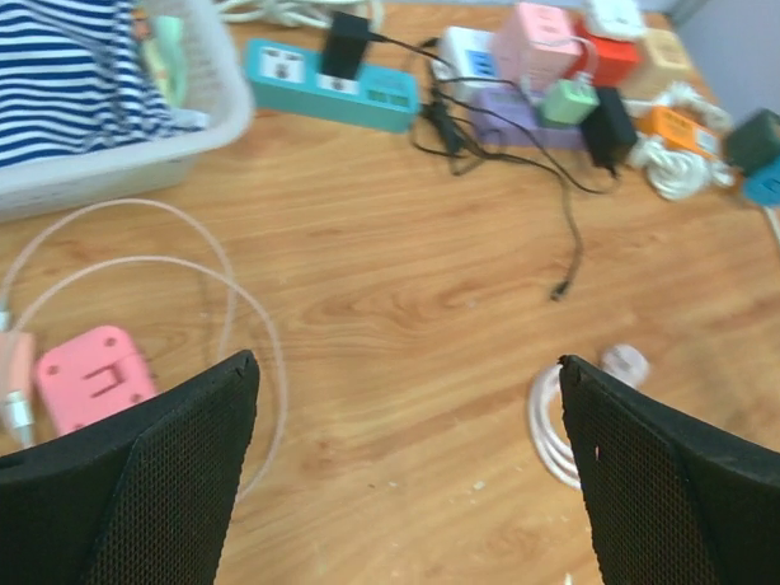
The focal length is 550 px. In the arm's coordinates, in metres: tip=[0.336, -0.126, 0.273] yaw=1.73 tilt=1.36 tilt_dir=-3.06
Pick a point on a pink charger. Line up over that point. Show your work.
Pink charger: pixel (93, 374)
Where the gripper would land: (273, 476)
Error right in the image ≈ -0.119 m
Error up in the image ≈ 0.047 m
Image right, in the arm's axes = (cos(yaw), sin(yaw)) = (cos(1.73), sin(1.73)) = (-0.159, 0.987)
Image up, in the arm's axes = (-sin(yaw), cos(yaw)) = (-0.987, -0.159)
Move = error right × image right + error up × image up = -0.119 × (-0.159, 0.987) + 0.047 × (-0.987, -0.159) = (-0.027, -0.125) m
New position = tip + move = (0.336, -0.126) + (-0.027, -0.125) = (0.309, -0.251) m
Distance to move = √((-0.027)² + (-0.125)²) = 0.128 m
Already lined up (within 0.02 m)? 0.128 ≥ 0.02, so no
